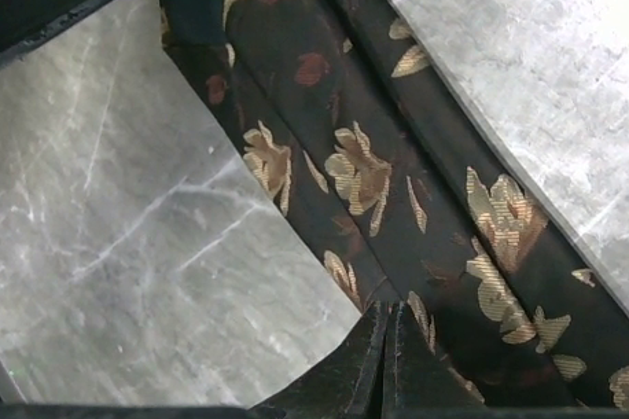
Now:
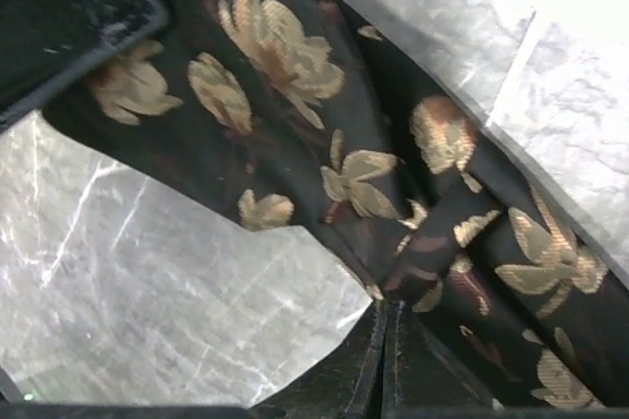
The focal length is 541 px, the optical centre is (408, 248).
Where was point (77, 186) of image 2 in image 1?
[148, 192]
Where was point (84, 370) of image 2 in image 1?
[104, 380]
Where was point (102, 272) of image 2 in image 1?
[157, 291]
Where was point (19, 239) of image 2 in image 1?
[52, 224]
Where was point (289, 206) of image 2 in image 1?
moved
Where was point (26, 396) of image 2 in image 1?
[20, 388]
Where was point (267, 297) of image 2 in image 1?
hidden
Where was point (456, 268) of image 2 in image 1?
out of view
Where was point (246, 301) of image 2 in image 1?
hidden
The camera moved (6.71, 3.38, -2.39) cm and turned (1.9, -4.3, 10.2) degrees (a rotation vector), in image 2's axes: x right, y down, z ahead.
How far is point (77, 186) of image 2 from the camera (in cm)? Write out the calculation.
Same point in image 1: (148, 192)
Lens distortion: small
Corrected for the turn = (148, 192) rotated by (-1.9, 4.3, -10.2) degrees = (193, 253)
Disparity in x = 193 - 77 = 116 px
Pixels from centre = 193 - 408 = -215 px
Depth = (focal length * move right - pixels from centre * move ahead) / disparity = (541 * 6.71 - (-215) * (-2.39)) / 116 = (3630.11 - 513.85) / 116 = 3116.26 / 116 = 26.9 cm
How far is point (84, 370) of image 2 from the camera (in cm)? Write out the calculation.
Same point in image 1: (104, 380)
Lens distortion: small
Corrected for the turn = (104, 380) rotated by (-1.9, 4.3, -10.2) degrees = (181, 441)
Disparity in x = 181 - 84 = 97 px
Pixels from centre = 181 - 408 = -227 px
Depth = (focal length * move right - pixels from centre * move ahead) / disparity = (541 * 6.71 - (-227) * (-2.39)) / 97 = (3630.11 - 542.53) / 97 = 3087.58 / 97 = 31.8 cm
